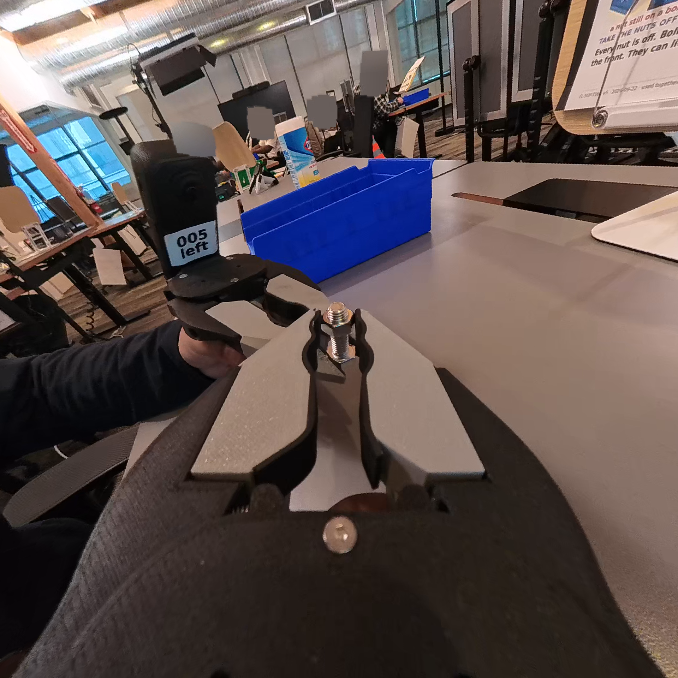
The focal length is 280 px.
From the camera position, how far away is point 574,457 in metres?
0.167

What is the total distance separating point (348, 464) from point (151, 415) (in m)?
0.245

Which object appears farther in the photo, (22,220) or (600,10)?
(22,220)

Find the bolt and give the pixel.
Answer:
(339, 343)

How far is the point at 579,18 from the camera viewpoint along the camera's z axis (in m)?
0.252

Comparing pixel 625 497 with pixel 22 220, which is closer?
pixel 625 497

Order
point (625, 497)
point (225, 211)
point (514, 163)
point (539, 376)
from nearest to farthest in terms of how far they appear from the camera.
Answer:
point (625, 497)
point (539, 376)
point (514, 163)
point (225, 211)

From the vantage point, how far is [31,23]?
3204mm

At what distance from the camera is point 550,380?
20.8 cm

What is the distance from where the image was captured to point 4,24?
3063 mm

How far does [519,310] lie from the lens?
0.887 feet

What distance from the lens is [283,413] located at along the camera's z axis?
0.255ft

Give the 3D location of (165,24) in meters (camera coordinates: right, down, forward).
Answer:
(-2.542, -4.590, 4.157)

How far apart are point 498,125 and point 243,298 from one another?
10.199ft

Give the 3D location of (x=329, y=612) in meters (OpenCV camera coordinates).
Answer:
(-0.001, 0.040, 0.041)

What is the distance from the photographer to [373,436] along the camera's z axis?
0.072 meters

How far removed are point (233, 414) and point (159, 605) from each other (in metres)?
0.040

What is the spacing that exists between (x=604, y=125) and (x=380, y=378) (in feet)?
1.062
